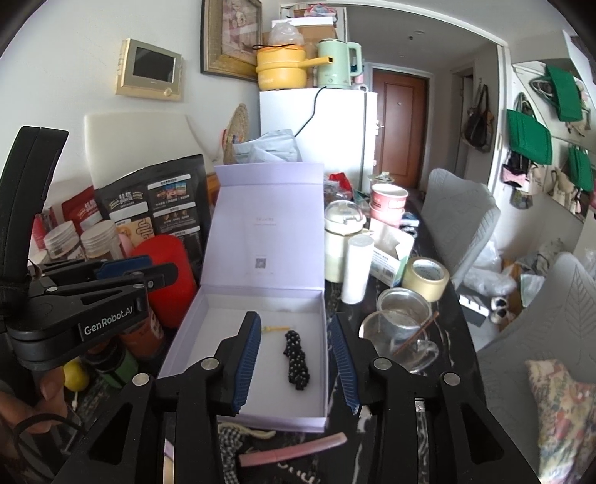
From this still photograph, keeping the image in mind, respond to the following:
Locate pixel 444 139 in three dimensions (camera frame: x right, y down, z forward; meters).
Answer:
(1.968, -1.423, 2.553)

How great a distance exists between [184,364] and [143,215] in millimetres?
283

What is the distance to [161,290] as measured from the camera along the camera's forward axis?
333 millimetres

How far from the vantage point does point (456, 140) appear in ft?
7.59

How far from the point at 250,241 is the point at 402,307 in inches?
12.23

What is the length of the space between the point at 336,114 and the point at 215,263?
2.646ft

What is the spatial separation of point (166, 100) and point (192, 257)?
46.3 cm

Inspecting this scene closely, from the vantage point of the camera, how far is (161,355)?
0.33 metres

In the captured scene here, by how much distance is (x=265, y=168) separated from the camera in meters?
0.46

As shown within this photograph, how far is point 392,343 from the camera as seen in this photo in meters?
0.28

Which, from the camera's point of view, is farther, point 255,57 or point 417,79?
point 417,79

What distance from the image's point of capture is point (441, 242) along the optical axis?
0.66 m

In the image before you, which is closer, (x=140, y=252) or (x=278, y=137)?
(x=140, y=252)

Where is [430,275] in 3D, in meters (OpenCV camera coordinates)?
(0.304, 0.073, 0.481)

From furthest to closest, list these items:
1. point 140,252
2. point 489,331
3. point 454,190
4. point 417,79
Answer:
point 417,79, point 489,331, point 454,190, point 140,252

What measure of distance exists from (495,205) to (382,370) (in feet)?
2.13

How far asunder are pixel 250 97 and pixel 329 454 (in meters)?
1.28

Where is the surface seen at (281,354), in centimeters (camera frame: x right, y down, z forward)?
(-2.6, 17.6, 34.2)

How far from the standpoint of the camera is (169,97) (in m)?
0.49

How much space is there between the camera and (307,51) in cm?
82.2

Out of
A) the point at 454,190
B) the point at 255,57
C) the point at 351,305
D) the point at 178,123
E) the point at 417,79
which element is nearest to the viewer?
the point at 351,305

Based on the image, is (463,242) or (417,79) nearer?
(463,242)

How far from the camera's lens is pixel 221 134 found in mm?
826
